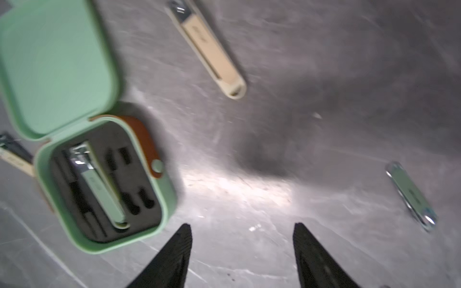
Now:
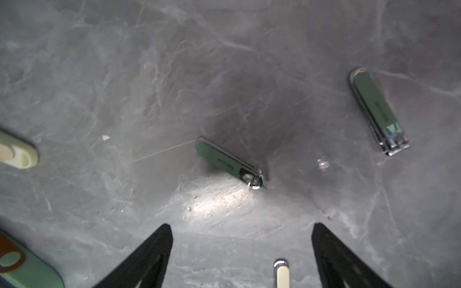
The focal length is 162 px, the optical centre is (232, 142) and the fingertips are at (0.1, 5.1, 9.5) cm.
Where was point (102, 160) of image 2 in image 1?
[298, 131]
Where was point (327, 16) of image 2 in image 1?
out of view
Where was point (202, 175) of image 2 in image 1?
[376, 191]
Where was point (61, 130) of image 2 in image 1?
[282, 85]
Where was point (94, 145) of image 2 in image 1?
[302, 115]
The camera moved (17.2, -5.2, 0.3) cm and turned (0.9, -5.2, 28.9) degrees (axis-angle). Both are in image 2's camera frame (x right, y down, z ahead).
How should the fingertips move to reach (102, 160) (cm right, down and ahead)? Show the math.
In image 1: (298, 131)
Lens distortion: small
Corrected for the turn = (298, 131) rotated by (-0.9, 5.2, -28.9) degrees = (301, 98)
Disparity in x = 301 - 102 = 199 px
Pixels from centre = 301 - 232 = 69 px
Depth = (focal length × move right - pixels from centre × move ahead) / disparity = (162 × 17.2 - 69 × 0.3) / 199 = (2786.4 - 20.7) / 199 = 2765.7 / 199 = 13.9 cm
Right of the camera = (x - centre x) × depth / focal length = (102 - 232) × 13.9 / 162 = -11.2 cm
Down from the camera = (y - centre y) × depth / focal length = (160 - 142) × 13.9 / 162 = 1.5 cm
Offset = (right, down, depth) - fingertips = (-11.2, 1.5, 13.9) - (0.1, 5.1, 9.5) = (-11.3, -3.6, 4.4) cm
Between the fingers? no
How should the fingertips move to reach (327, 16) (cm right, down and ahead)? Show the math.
In image 1: out of view, so can't triangulate
Depth by eye ≈ 10.3 cm
Right of the camera ≈ 6.0 cm
Down from the camera ≈ -7.5 cm
Offset = (right, down, depth) - fingertips = (6.0, -7.5, 10.3) - (0.1, 5.1, 9.5) = (5.9, -12.6, 0.8) cm
Between the fingers? no
